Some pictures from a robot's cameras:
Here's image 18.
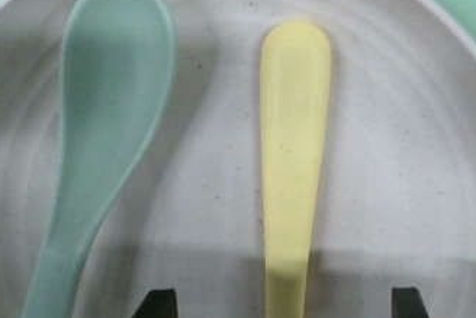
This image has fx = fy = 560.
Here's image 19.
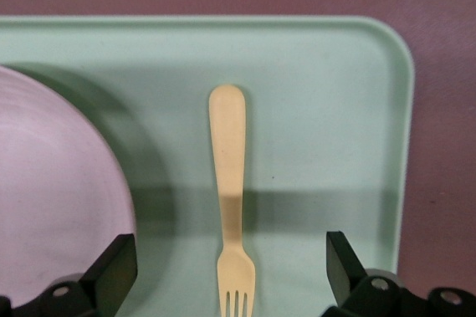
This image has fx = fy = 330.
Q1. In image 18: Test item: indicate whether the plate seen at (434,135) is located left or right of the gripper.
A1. right

